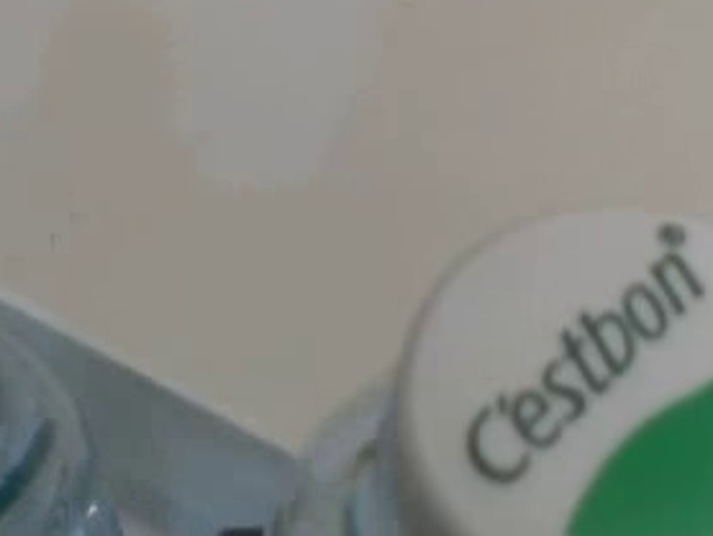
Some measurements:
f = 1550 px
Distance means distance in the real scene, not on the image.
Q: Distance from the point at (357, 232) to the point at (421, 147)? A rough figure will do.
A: Straight line: 30 millimetres.
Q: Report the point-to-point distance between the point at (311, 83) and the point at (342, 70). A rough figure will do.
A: That's roughly 9 millimetres.
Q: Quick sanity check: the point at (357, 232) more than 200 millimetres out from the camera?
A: yep
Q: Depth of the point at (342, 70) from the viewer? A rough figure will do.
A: Looks like 418 millimetres.
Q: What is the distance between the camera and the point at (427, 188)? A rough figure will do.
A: Approximately 404 millimetres.
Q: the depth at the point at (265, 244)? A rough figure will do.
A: Around 393 millimetres.
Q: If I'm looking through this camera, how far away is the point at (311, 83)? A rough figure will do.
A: Roughly 416 millimetres from the viewpoint.
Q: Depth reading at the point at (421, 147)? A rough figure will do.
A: 409 millimetres from the camera.
